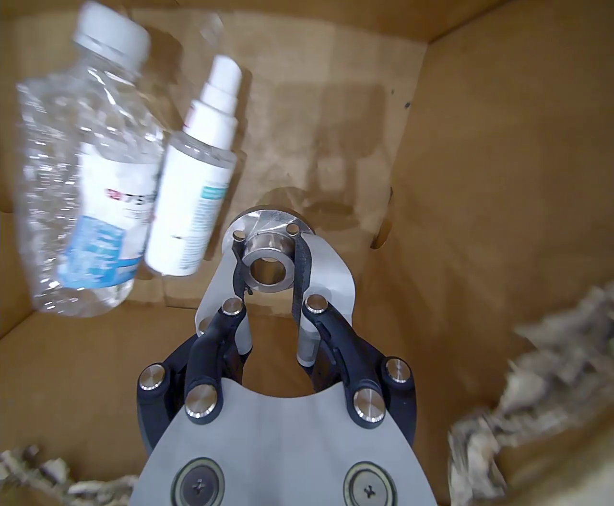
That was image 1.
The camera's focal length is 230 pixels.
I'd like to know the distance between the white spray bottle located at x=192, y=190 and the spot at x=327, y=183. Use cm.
It's about 10.0 centimetres.
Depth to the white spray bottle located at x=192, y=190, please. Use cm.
About 15.1 centimetres.
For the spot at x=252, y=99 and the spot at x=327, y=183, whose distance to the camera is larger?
The spot at x=327, y=183 sits farther back.
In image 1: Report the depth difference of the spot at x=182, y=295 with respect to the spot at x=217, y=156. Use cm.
It's 8.6 centimetres farther away.
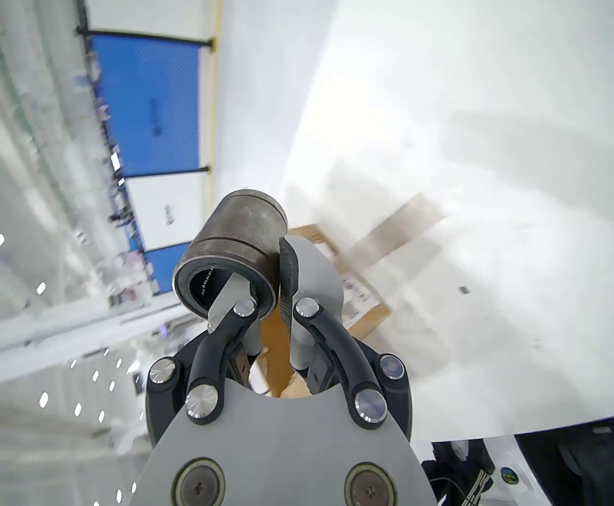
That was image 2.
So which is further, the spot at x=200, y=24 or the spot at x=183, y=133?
Farther: the spot at x=183, y=133
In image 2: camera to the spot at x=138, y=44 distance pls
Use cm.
About 191.7 centimetres from the camera.
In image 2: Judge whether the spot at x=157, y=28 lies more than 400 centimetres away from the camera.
No
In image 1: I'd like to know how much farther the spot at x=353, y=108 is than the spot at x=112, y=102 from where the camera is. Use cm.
3.1 centimetres more distance.
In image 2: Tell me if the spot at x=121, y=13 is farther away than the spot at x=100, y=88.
No
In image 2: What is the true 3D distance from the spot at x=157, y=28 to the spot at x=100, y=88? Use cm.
The distance is about 76.1 centimetres.
